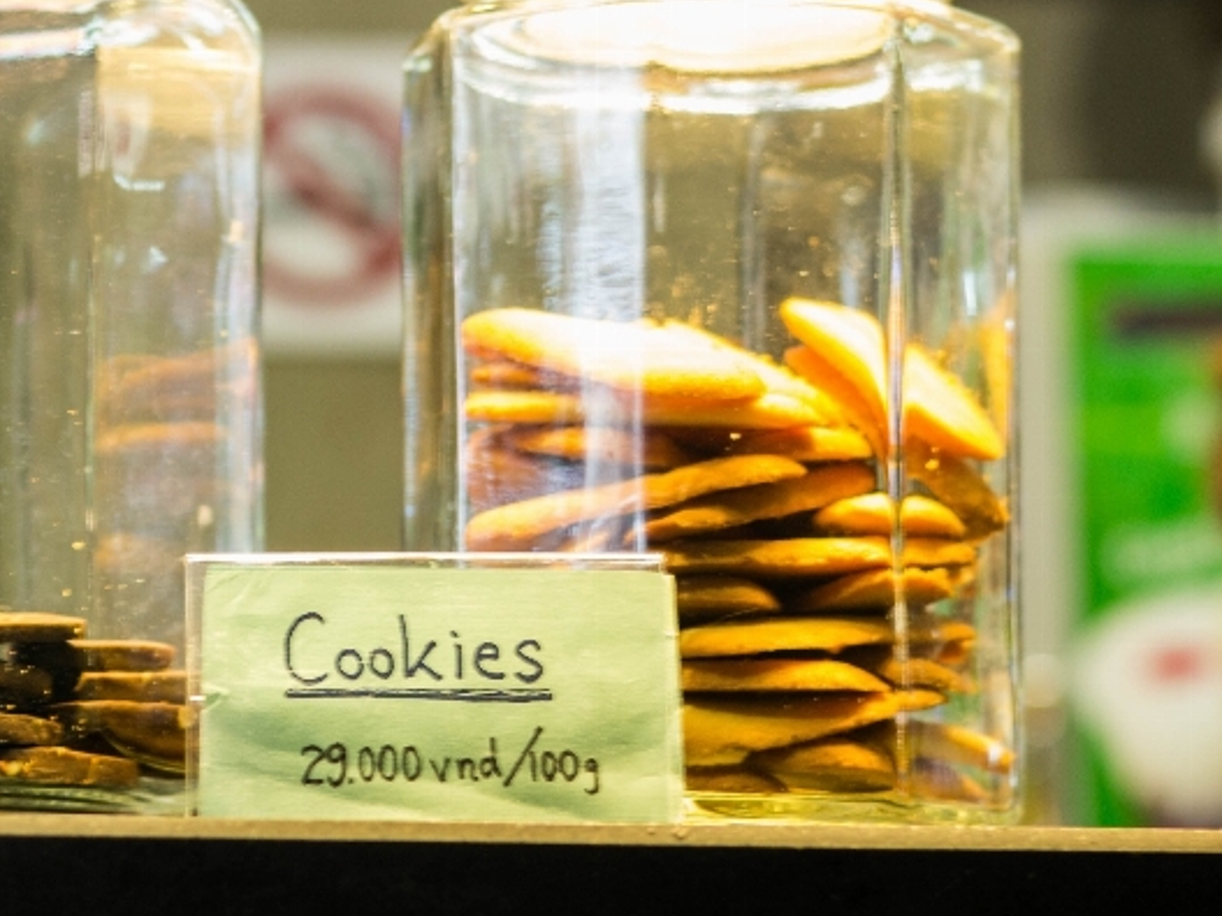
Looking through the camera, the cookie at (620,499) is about 86.2 cm away.
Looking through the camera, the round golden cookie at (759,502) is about 86.1 cm away.
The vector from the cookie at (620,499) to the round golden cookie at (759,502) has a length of 3.4 cm.
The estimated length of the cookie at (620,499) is 8.5 cm.
